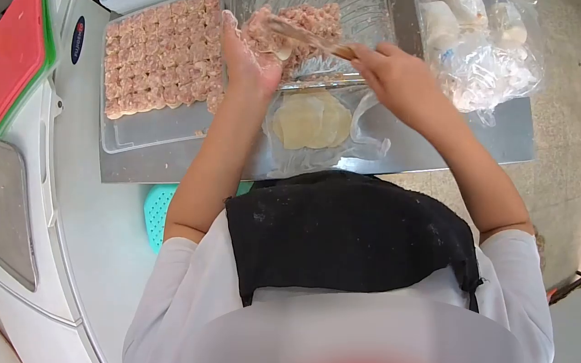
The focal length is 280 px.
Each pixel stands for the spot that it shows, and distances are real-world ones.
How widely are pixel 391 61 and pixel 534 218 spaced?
5.651 ft

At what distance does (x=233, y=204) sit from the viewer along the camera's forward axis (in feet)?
0.899

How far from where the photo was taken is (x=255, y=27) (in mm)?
334

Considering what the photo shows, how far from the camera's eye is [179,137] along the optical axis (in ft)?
1.706

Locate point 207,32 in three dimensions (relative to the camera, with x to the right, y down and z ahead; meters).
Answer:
(-0.161, -0.273, 0.457)

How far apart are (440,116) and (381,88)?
2.89 inches

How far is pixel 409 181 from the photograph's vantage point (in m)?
1.277

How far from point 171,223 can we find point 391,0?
0.552m

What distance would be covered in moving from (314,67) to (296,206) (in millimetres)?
321

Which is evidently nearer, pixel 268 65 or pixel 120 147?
pixel 268 65

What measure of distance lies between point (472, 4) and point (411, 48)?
0.169 metres

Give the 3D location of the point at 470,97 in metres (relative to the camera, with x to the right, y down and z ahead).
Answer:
(0.336, -0.152, 0.430)

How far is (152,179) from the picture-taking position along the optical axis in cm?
54.2

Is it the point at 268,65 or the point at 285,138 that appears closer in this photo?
the point at 268,65

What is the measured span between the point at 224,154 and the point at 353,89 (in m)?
0.279

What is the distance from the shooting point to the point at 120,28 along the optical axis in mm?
461

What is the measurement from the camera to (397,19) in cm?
43.8

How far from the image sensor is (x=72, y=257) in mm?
539

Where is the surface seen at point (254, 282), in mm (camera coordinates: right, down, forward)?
(-30, 82, 215)

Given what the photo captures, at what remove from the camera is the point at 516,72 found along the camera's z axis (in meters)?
0.393
